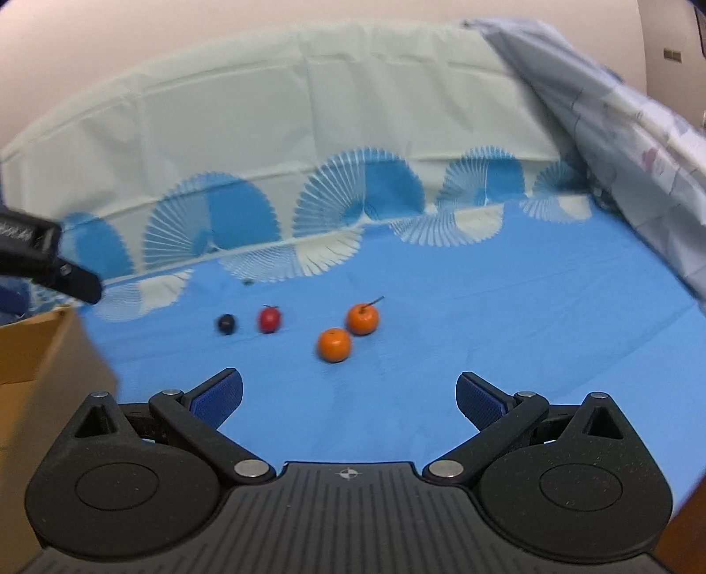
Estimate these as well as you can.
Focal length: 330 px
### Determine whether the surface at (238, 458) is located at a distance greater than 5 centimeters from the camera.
yes

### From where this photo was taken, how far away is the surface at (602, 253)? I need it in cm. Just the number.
47.2

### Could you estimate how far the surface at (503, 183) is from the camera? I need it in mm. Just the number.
674

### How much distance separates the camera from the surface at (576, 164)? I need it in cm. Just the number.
67.2

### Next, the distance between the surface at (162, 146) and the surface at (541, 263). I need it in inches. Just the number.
26.7

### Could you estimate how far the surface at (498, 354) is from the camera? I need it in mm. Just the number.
334

